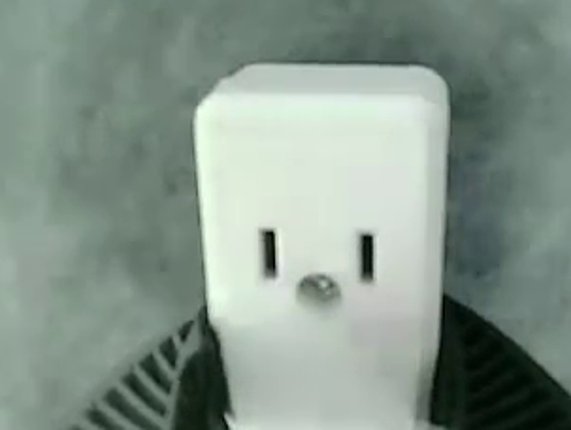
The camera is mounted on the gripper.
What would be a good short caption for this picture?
White outlet block that looks like a face
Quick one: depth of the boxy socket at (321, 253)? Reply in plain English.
From where the picture was taken, the boxy socket at (321, 253) is about 10.7 cm away.
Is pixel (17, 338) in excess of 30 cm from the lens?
no
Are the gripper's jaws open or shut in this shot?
They're at least partly open, with one ribbed finger on each side of the object between them.
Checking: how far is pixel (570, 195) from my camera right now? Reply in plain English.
The depth of pixel (570, 195) is 12.4 cm.
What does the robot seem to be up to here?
Possibly handling a power socket
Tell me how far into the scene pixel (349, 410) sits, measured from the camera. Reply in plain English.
Pixel (349, 410) sits 11.5 cm from the camera.
